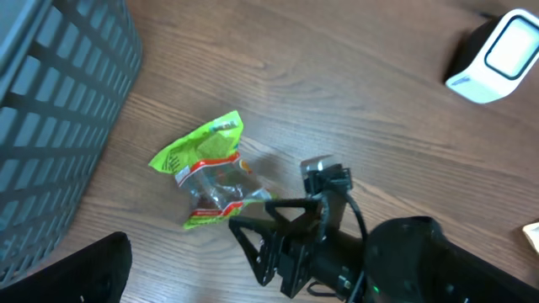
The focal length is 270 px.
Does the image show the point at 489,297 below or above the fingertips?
Below
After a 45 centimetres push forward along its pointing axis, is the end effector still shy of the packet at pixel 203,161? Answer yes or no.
No
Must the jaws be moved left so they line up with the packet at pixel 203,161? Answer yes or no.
Yes
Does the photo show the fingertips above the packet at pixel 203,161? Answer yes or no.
No
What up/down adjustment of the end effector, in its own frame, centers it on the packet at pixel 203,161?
Down: 9.8 centimetres
